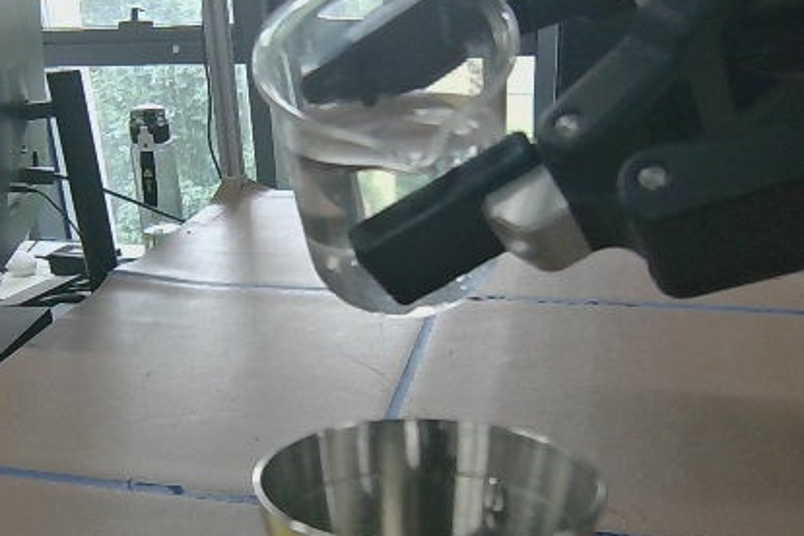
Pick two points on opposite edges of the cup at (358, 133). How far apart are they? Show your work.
Physical span ≈ 4.2 cm
Opposite edges: (272, 121), (478, 151)
Span in the image = √((478 - 272)² + (151 - 121)²) = 208 px
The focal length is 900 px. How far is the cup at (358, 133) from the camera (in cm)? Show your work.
Depth = focal length × physical span / span in the image = 900 × 4.2 / 208 = 18.2 cm
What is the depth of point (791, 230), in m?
0.139
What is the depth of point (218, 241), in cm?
120.8
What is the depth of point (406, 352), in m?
0.869
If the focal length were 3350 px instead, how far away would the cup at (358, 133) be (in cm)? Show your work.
Depth = focal length × physical span / span in the image = 3350 × 4.2 / 208 = 67.6 cm
